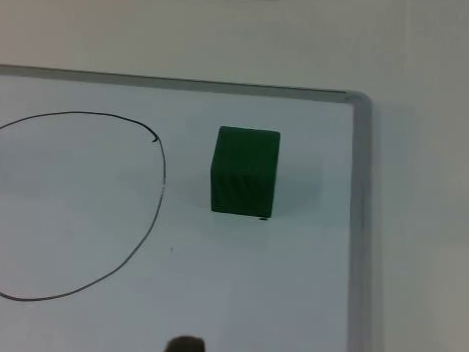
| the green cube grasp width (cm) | 4.9 |
